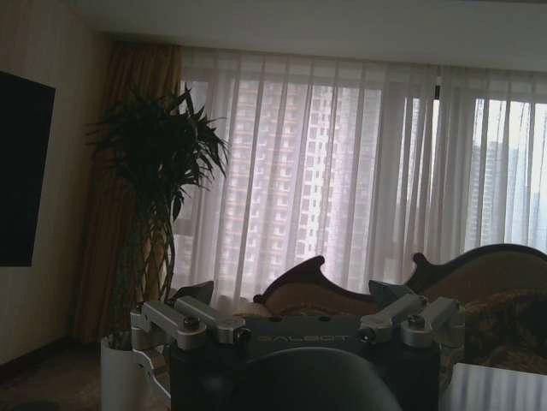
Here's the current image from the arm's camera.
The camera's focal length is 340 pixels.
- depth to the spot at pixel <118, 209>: 2.4 m
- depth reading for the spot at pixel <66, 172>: 2.2 m
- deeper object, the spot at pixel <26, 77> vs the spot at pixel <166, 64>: The spot at pixel <166, 64>
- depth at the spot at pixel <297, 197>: 2.5 m
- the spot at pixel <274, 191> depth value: 2.5 m
